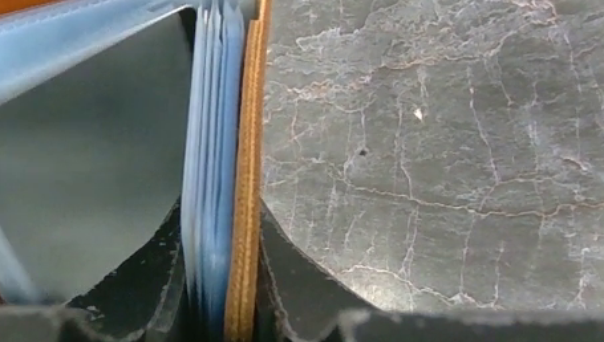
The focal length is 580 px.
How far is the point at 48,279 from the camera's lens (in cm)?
13.7

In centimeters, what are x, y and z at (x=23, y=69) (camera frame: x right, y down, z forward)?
(-5.7, -2.1, 11.1)

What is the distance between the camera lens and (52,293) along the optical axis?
0.138 meters

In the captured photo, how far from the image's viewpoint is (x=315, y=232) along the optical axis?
0.238 metres

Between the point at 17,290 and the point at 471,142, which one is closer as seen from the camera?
the point at 17,290

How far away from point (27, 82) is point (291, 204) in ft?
0.473

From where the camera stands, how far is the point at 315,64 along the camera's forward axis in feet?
0.790

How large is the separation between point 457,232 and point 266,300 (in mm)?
142

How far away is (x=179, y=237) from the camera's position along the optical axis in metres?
0.108

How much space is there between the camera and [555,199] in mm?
201

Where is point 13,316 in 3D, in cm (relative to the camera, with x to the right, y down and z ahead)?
(-1.7, 0.9, 3.3)

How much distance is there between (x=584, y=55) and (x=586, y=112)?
0.019 metres

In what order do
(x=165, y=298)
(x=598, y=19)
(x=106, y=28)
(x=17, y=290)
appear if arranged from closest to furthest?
(x=165, y=298) < (x=106, y=28) < (x=17, y=290) < (x=598, y=19)

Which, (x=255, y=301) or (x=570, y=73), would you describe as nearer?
(x=255, y=301)

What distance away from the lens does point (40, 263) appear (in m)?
0.134

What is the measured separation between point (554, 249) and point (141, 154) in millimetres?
139

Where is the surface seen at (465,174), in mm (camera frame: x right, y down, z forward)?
(57, 1, 213)

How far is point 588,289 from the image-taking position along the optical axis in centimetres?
19.6

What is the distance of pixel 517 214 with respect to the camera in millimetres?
205

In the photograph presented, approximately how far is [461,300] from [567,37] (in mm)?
96

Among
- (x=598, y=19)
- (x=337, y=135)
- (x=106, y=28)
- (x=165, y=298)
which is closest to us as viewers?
(x=165, y=298)

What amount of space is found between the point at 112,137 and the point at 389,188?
0.404ft
